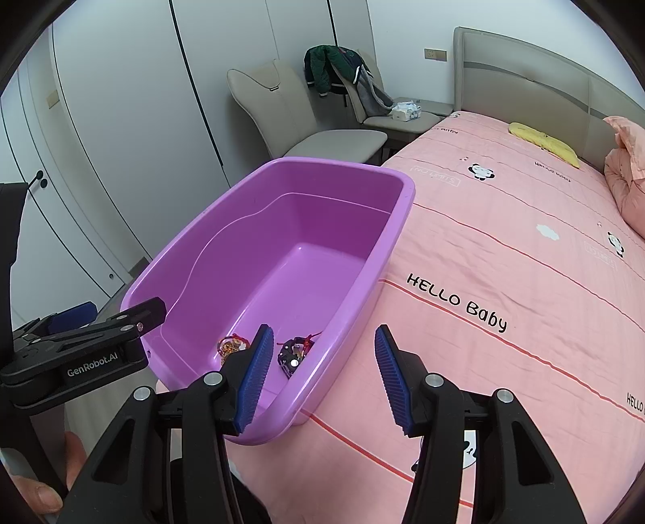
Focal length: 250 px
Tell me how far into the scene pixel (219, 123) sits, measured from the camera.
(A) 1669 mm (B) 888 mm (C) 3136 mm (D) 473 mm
B

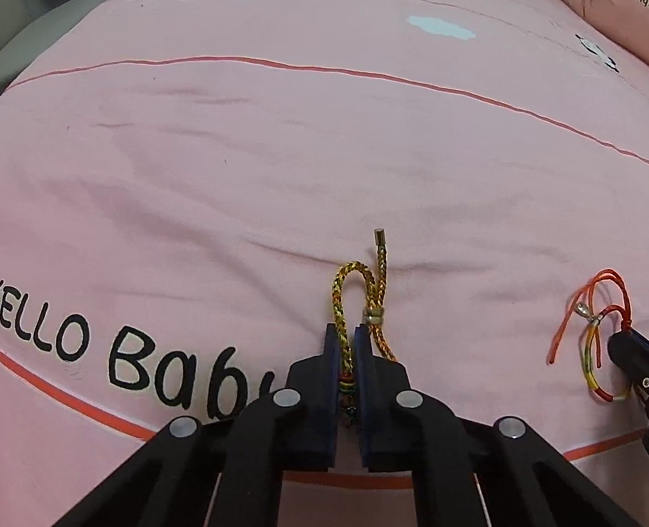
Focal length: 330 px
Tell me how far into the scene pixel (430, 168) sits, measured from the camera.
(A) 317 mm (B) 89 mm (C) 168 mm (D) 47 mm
C

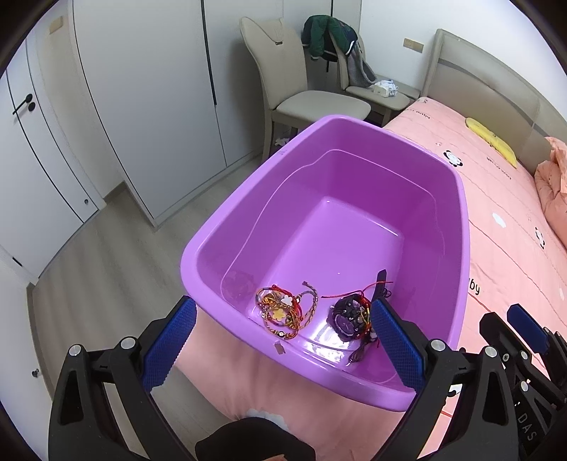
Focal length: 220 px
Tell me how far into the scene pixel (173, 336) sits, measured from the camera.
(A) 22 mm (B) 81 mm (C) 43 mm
B

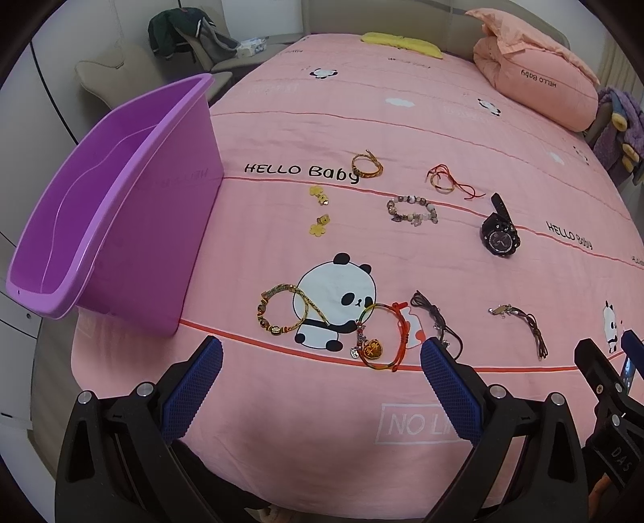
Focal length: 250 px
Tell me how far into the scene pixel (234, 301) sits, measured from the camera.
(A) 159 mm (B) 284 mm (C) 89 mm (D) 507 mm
B

